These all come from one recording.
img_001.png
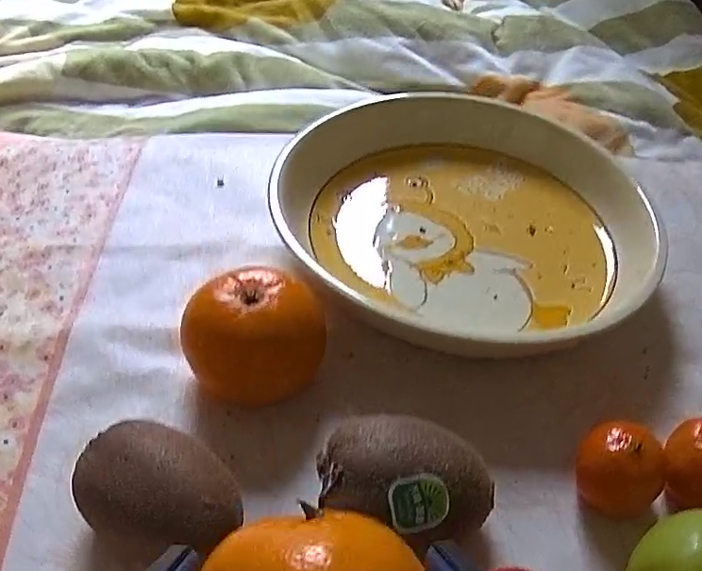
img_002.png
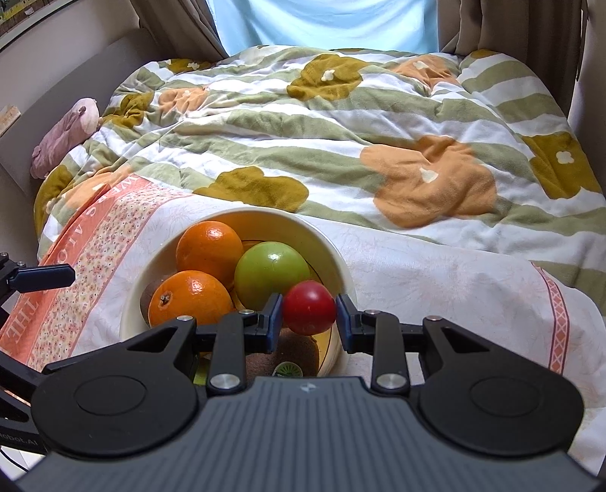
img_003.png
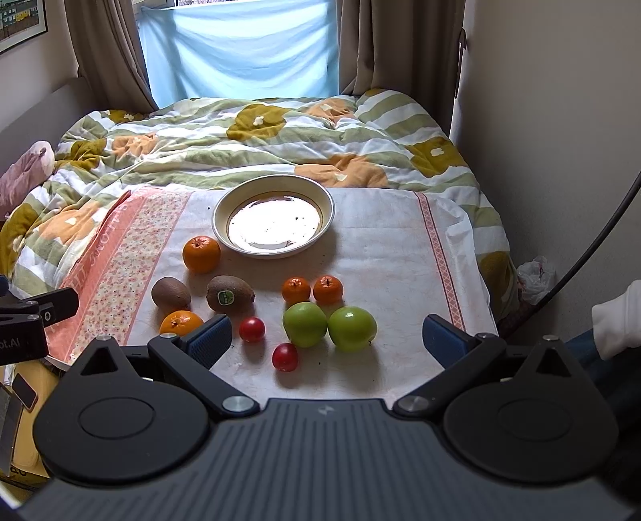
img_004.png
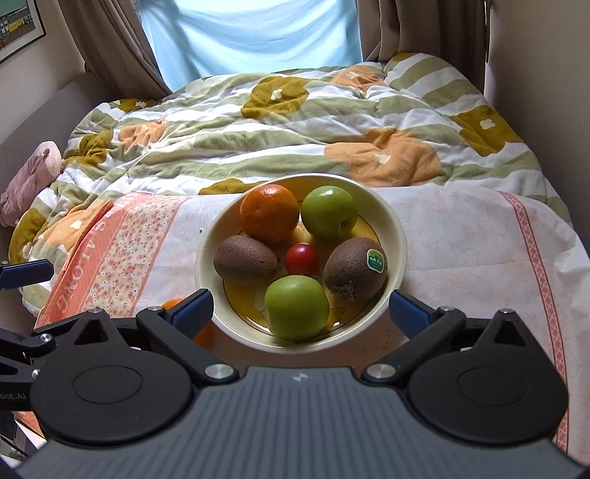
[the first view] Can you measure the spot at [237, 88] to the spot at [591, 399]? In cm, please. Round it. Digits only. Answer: 67
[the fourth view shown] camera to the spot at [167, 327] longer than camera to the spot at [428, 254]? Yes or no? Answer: No
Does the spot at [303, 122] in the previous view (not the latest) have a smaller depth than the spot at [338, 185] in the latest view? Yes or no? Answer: No
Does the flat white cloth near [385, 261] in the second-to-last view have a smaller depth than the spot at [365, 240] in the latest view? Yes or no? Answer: No
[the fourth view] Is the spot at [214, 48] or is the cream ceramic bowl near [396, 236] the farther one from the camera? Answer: spot at [214, 48]
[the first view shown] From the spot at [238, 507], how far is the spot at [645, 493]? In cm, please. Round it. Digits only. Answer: 15
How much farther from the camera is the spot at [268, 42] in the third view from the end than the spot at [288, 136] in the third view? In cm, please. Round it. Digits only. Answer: 25
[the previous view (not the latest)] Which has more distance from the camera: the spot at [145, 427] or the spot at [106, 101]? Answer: spot at [106, 101]
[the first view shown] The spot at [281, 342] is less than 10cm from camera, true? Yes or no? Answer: No
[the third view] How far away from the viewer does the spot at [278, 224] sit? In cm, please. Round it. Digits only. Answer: 49
